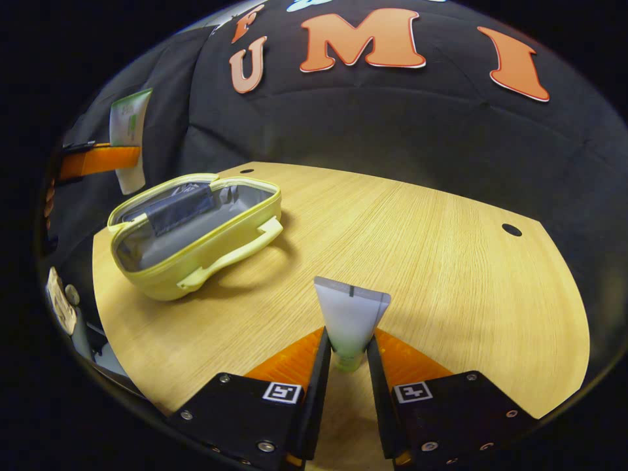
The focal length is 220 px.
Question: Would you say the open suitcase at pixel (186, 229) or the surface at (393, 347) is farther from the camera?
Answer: the open suitcase at pixel (186, 229)

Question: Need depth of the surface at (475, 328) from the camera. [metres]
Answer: approximately 0.157 m

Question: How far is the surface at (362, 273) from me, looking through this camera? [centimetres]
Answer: approximately 26.0 cm

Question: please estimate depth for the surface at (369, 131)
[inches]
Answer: approximately 19.3 in

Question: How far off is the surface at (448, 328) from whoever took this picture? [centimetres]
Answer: approximately 16.9 cm

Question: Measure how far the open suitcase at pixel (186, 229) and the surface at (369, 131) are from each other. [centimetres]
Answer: approximately 51.8 cm

